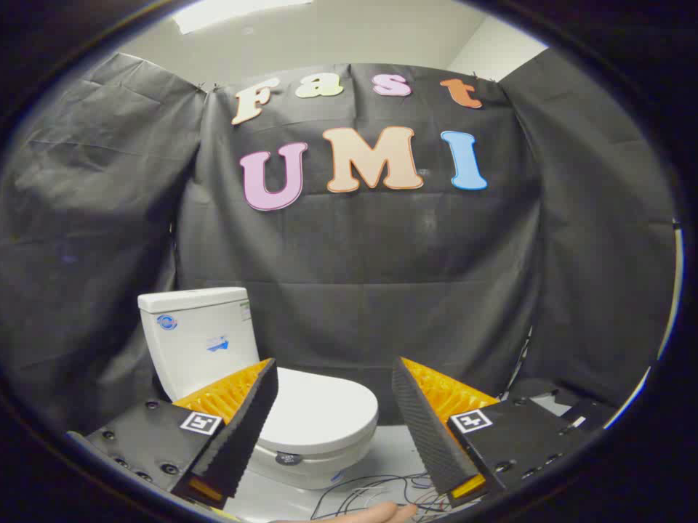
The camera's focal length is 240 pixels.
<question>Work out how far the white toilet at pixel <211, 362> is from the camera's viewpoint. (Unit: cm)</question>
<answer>49.0 centimeters.</answer>
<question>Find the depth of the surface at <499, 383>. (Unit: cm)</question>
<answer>76.0 centimeters.</answer>
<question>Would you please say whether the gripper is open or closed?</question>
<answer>It is open.</answer>
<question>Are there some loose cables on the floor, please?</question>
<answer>Yes, there are.</answer>
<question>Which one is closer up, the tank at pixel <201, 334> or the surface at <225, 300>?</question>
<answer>The tank at pixel <201, 334>.</answer>
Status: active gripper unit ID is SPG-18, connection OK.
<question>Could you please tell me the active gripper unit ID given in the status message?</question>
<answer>SPG-18</answer>
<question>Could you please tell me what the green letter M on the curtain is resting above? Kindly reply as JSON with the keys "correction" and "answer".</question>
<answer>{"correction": "The letter M is not green; it is a peach-orange colour.", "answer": "It is above a plain stretch of the dark curtain."}</answer>
